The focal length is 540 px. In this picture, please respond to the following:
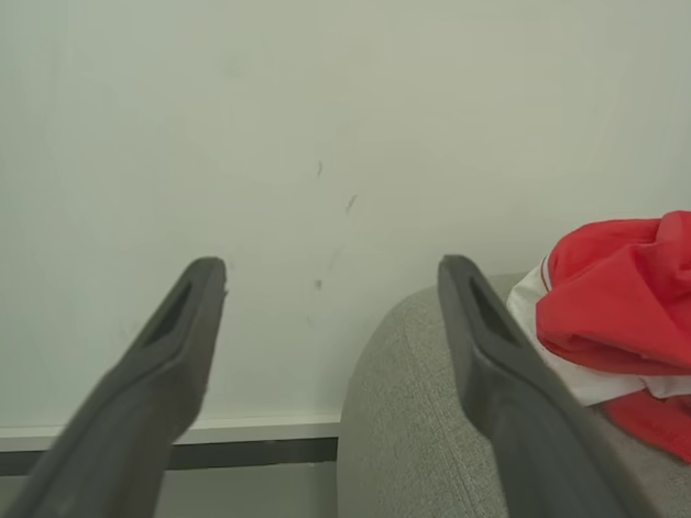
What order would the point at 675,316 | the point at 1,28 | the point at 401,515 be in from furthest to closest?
the point at 1,28 > the point at 401,515 > the point at 675,316

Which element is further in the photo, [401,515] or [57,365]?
[57,365]

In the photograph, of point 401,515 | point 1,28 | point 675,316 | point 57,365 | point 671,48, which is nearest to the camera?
point 675,316

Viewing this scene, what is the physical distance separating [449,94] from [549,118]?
104 mm

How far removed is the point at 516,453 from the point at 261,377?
55.2 cm

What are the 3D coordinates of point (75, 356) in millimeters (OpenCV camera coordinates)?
(-287, 104, 564)

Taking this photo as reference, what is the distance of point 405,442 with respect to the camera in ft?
1.044

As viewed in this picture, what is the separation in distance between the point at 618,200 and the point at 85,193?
53.4 centimetres

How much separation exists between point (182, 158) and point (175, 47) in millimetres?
96

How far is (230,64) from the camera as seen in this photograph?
460 millimetres

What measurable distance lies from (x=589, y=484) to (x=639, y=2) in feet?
1.767

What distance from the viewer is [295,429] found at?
0.627 metres

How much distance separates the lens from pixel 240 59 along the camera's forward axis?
0.460 meters

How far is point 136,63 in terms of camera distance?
1.483 ft

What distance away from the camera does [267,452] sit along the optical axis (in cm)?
64.2

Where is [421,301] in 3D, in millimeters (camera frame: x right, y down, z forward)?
(60, 34, 413)

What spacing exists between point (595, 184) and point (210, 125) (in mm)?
387

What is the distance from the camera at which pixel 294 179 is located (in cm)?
51.0

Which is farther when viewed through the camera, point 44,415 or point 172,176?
point 44,415

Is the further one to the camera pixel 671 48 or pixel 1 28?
pixel 671 48

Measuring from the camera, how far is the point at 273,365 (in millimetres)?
596

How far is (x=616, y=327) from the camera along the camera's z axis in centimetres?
23.7

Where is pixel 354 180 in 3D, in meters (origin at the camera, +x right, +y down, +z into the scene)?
(0.010, -0.076, 0.516)
